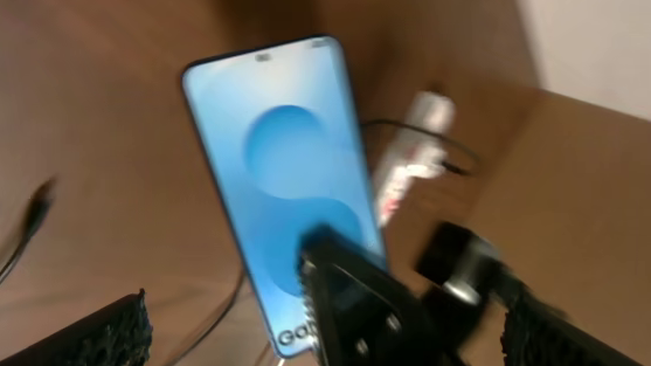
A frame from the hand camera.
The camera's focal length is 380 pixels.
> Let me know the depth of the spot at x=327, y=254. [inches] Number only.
7.6
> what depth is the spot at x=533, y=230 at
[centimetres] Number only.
76.1
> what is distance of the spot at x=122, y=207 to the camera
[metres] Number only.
0.297
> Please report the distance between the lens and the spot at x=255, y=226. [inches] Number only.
7.3
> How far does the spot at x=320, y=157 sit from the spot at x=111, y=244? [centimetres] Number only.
21.4
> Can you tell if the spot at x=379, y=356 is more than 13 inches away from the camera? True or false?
false
